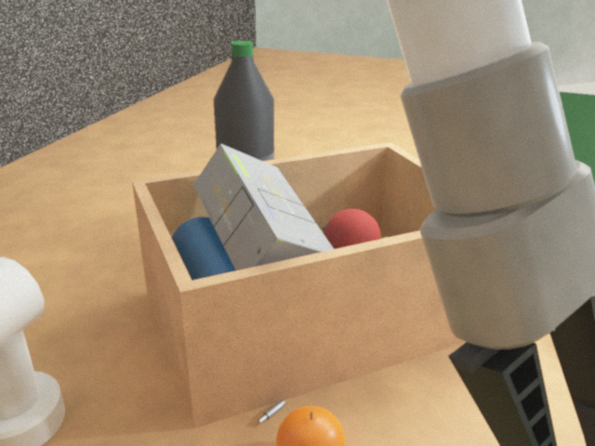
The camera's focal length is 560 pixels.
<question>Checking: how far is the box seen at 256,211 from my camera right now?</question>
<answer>about 22.1 inches</answer>
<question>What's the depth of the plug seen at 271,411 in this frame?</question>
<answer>about 23.0 inches</answer>
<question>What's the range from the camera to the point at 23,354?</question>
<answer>about 20.8 inches</answer>
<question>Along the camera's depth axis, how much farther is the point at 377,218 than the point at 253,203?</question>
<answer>about 12.2 inches</answer>
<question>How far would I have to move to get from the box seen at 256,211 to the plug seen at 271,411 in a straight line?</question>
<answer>about 8.3 inches</answer>
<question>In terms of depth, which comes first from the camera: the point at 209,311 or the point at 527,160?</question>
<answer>the point at 527,160</answer>
